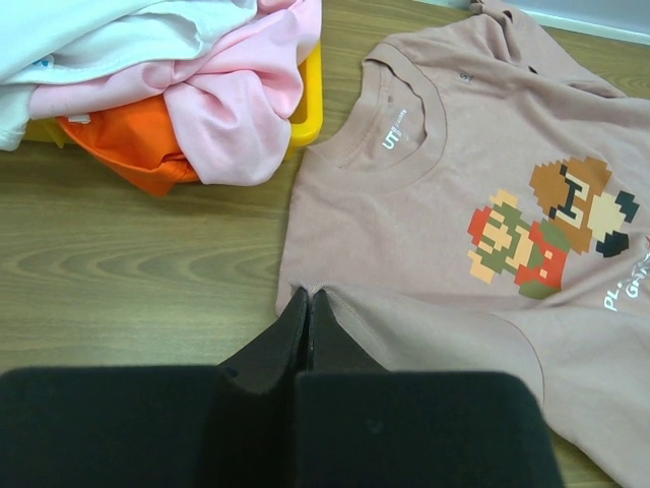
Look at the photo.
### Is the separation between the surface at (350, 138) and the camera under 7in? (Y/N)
N

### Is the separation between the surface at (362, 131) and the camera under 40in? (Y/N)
Y

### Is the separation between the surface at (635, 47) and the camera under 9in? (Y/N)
N

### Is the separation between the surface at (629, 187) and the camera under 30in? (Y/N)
Y

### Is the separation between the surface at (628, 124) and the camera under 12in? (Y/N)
N

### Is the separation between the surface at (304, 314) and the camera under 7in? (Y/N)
Y

